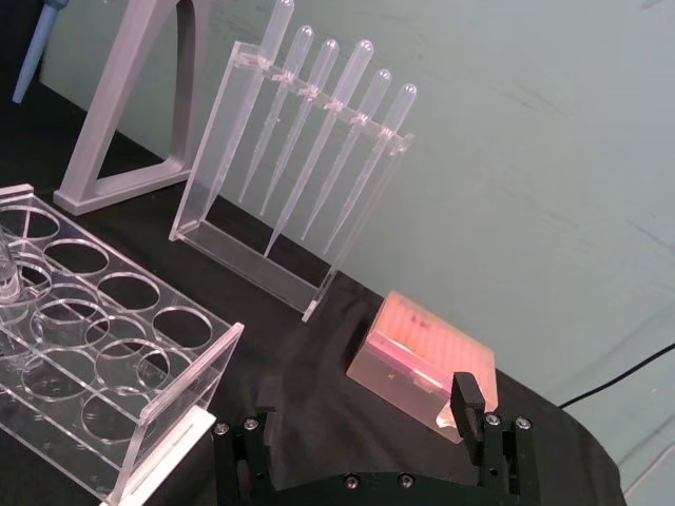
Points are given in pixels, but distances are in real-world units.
How far apart, point to point, are the spot at 343,44 and the spot at 593,274?

approximately 58.6 cm

What's the distance from my viewpoint to the spot at 636,461?

approximately 84.2 cm

Compute the depth of the spot at 619,374 in camera coordinates.

approximately 77.0 cm

